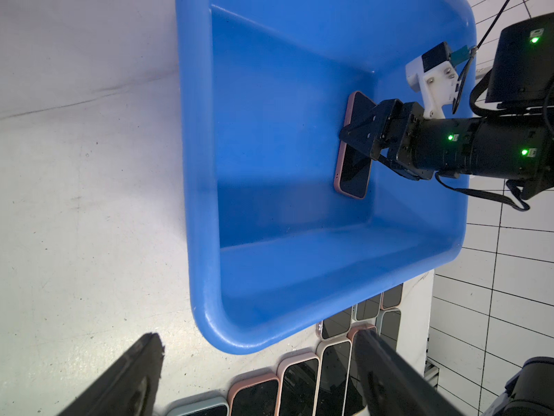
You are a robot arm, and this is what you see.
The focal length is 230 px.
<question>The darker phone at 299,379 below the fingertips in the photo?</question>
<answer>Yes.</answer>
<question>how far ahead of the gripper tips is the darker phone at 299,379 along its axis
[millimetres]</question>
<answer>Something like 140 mm.</answer>
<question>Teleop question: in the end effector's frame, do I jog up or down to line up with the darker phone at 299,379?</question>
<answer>In the gripper's own frame, the vertical direction toward the darker phone at 299,379 is down.</answer>
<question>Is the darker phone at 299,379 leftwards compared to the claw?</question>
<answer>No</answer>
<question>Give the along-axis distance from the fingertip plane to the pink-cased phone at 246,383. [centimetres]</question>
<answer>Something like 10.7 cm.</answer>
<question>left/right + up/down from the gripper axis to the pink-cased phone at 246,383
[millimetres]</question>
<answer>Move 4 mm to the left and 231 mm down.</answer>
